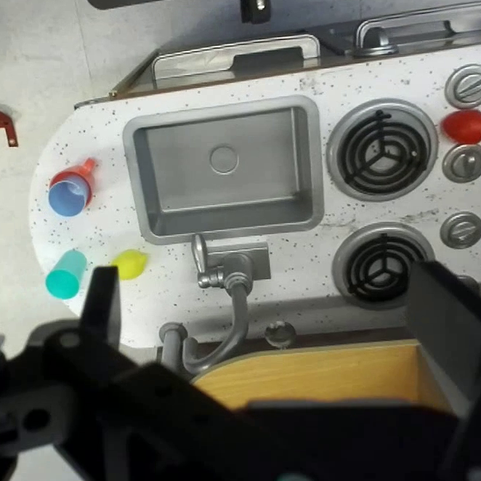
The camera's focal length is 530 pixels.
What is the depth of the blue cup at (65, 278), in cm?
74.8
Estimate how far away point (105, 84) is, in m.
1.226
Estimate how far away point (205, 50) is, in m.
0.778
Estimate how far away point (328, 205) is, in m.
0.708
